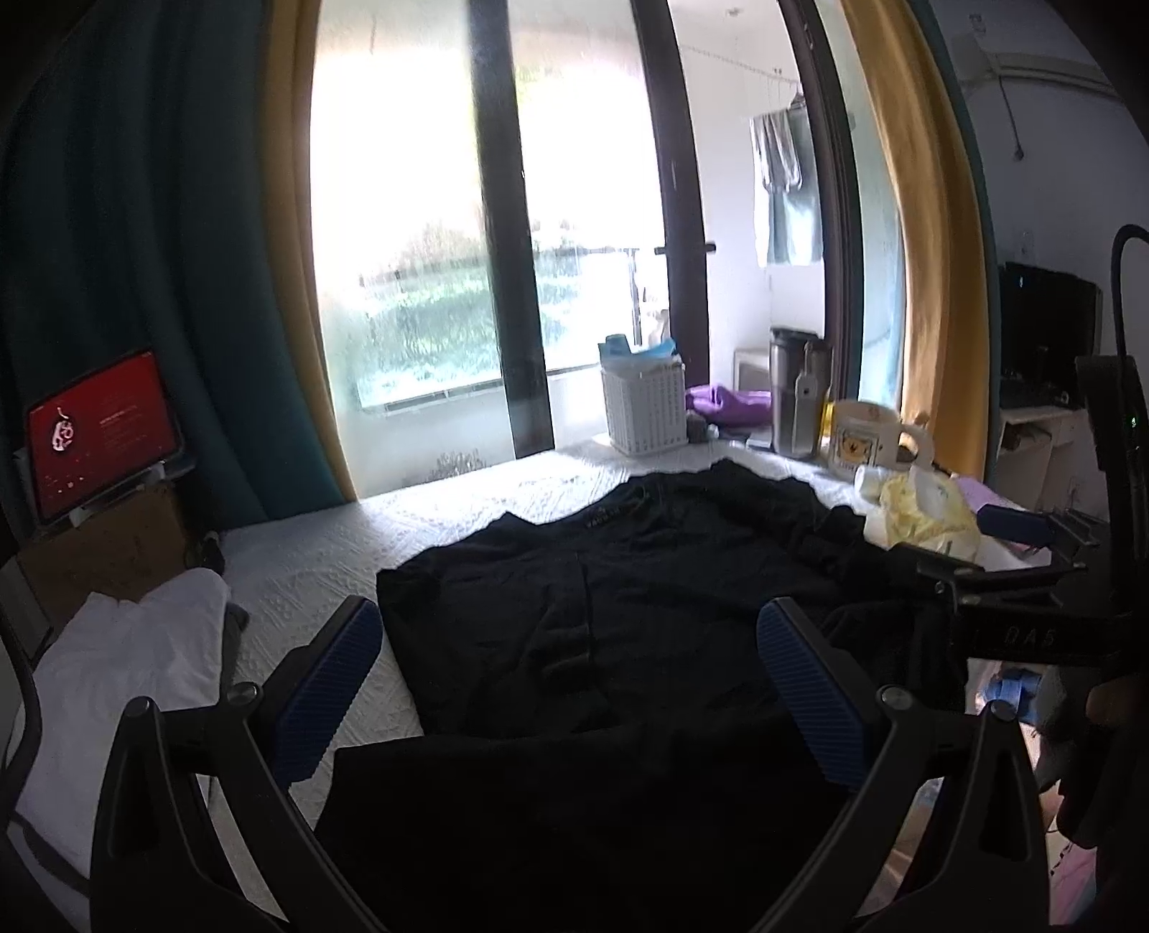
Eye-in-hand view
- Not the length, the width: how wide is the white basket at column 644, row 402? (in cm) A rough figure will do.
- Maybe 12 cm.
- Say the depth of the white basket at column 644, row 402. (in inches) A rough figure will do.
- The depth is 24 in.
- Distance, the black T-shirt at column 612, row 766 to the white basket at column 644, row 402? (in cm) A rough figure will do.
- About 48 cm, straight-line.
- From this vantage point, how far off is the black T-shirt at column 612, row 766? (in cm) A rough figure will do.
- Around 20 cm.
